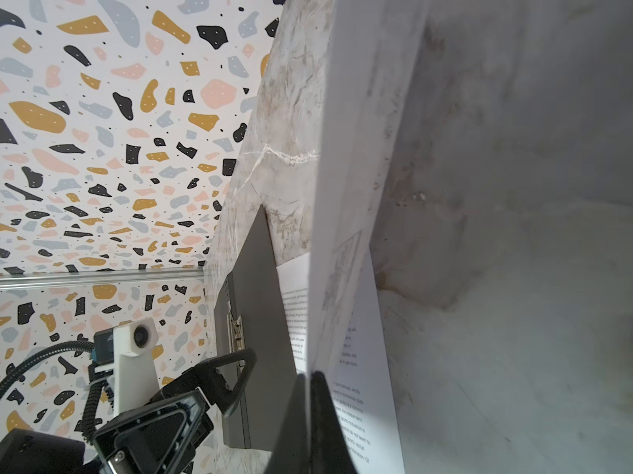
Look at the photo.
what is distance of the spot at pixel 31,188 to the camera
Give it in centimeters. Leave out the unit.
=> 53.8
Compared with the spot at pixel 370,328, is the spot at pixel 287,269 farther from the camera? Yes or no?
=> yes
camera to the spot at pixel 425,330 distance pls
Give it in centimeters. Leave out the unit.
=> 16.3
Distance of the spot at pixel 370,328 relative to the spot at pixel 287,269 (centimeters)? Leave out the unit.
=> 15.7
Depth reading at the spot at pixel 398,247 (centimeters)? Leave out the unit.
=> 18.2
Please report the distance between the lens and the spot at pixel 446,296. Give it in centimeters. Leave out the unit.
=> 15.1
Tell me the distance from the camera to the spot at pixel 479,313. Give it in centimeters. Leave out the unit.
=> 13.6
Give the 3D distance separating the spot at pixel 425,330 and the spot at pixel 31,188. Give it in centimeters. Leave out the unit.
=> 77.5
